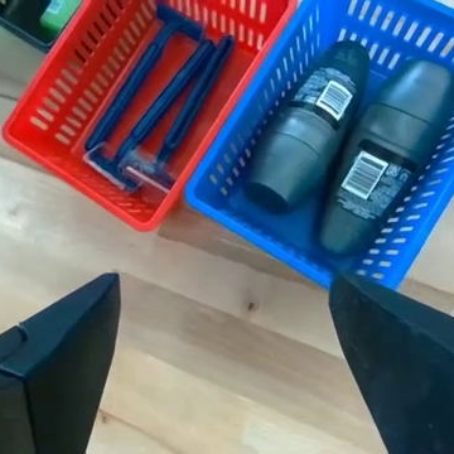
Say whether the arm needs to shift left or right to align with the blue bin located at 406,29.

right

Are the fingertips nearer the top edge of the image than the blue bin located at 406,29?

no

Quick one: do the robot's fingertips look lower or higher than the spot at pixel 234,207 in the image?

lower

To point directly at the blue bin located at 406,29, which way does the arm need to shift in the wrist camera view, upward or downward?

up

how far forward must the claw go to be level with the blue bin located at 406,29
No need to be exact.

0.15 metres

